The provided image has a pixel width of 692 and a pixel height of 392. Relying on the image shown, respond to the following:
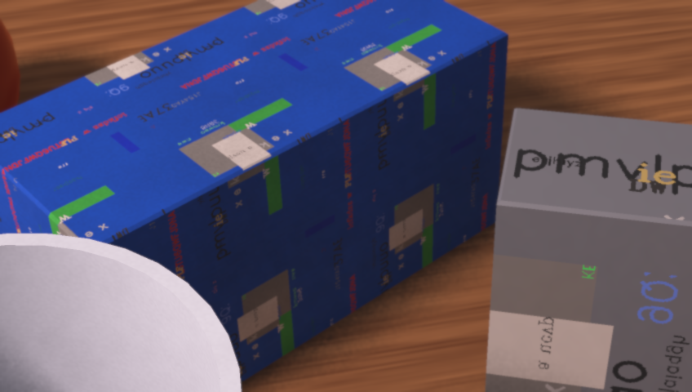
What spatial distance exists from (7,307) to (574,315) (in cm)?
13.2

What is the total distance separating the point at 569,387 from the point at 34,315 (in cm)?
14.0

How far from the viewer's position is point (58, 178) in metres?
0.287

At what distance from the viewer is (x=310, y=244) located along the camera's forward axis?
1.044 feet

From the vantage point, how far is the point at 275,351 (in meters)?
0.331

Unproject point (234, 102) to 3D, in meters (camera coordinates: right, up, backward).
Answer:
(-0.029, 0.024, -0.310)

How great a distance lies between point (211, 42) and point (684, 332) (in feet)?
0.493

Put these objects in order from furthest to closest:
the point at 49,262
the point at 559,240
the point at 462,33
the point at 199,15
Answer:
the point at 199,15, the point at 462,33, the point at 559,240, the point at 49,262

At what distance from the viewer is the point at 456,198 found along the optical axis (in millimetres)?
355

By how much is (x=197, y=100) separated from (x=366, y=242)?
0.064 meters

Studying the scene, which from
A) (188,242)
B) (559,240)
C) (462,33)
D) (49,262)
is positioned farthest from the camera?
(462,33)

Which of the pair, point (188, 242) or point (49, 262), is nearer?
point (49, 262)

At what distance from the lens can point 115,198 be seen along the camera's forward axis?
28.0 cm

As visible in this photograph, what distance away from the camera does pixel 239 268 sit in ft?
0.995

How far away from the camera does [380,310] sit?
34.8 cm

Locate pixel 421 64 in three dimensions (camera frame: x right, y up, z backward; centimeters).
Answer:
(2.0, 3.5, -32.1)

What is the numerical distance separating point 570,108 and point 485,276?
3.74 inches

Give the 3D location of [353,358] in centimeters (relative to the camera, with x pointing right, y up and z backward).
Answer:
(0.2, -4.6, -33.4)

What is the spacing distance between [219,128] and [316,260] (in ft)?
0.157

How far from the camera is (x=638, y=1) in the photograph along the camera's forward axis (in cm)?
48.2

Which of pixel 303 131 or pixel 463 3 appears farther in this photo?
pixel 463 3

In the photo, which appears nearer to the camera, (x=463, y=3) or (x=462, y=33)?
(x=462, y=33)

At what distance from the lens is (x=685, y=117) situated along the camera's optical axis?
1.373 ft
